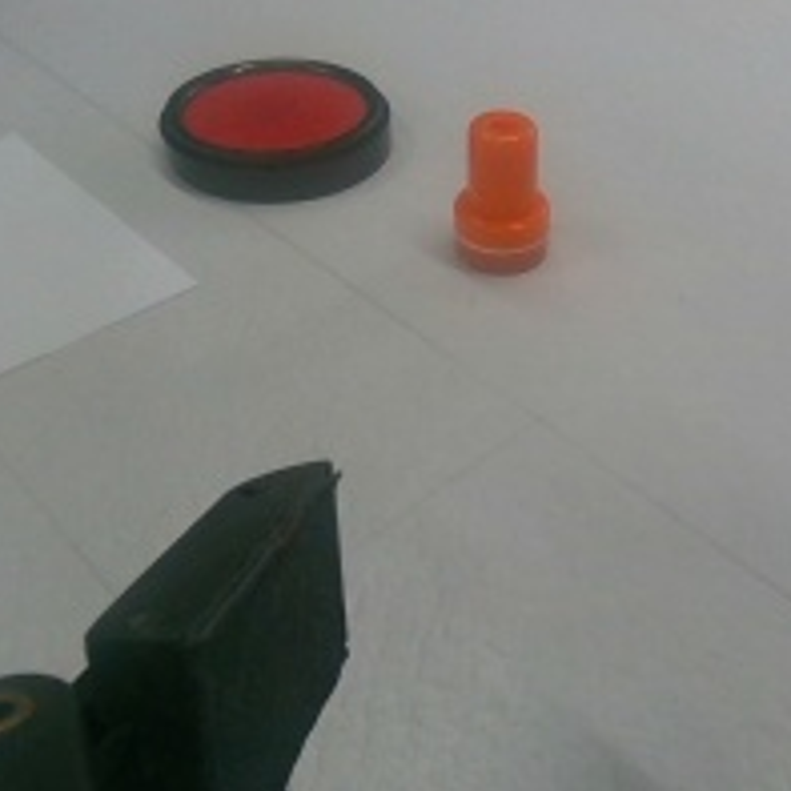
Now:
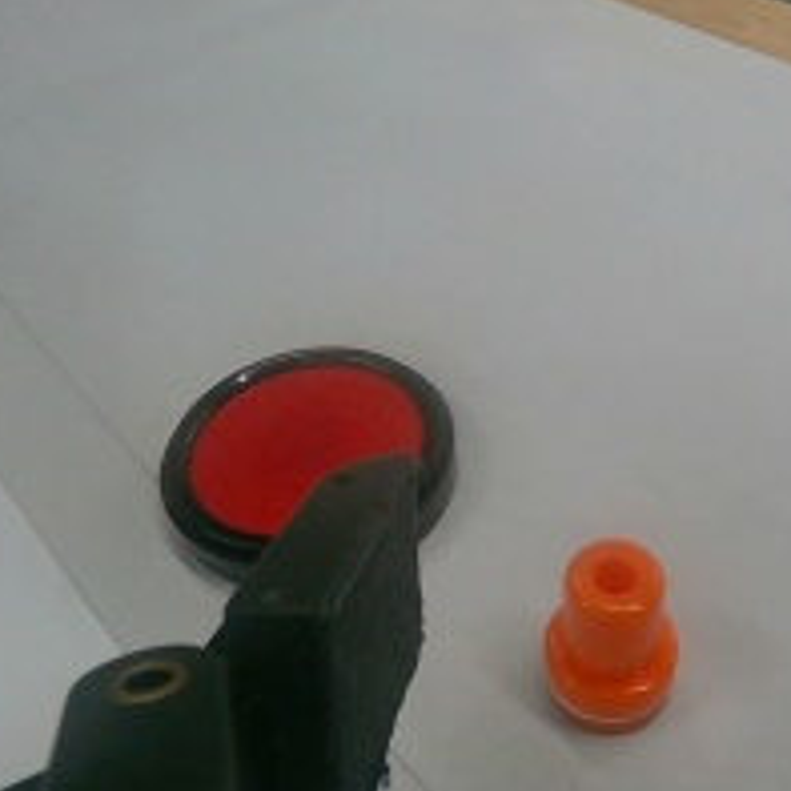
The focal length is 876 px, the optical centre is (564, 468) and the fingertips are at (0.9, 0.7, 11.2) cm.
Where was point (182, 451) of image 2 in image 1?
[181, 103]
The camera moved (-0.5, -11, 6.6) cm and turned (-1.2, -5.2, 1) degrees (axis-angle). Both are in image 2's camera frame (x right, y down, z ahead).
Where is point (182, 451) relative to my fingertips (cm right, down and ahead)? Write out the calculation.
Same point in image 1: (181, 103)
Lens distortion: small
With the camera's turn undone = (181, 103) rotated by (1.2, 5.2, -1) degrees = (263, 100)
Parallax in y = 100 − 451 = -351 px
Pixels from centre = 100 − 468 = -368 px
Depth = (focal length × move down − pixels from centre × move ahead) / parallax = (876 × (-11) − (-368) × 6.6) / (-351) = (-9636 − (-2428.8)) / (-351) = -7207.2 / (-351) = 20.5 cm
Right of the camera = (x − centre x) × depth / focal length = (182 − 564) × 20.5 / 876 = -8.9 cm
Down from the camera = (y − centre y) × depth / focal length = (451 − 468) × 20.5 / 876 = -0.4 cm
Offset = (right, down, depth) − fingertips = (-8.9, -0.4, 20.5) − (0.9, 0.7, 11.2) = (-9.8, -1.1, 9.3) cm
Would the fingertips close on that exact spot? no
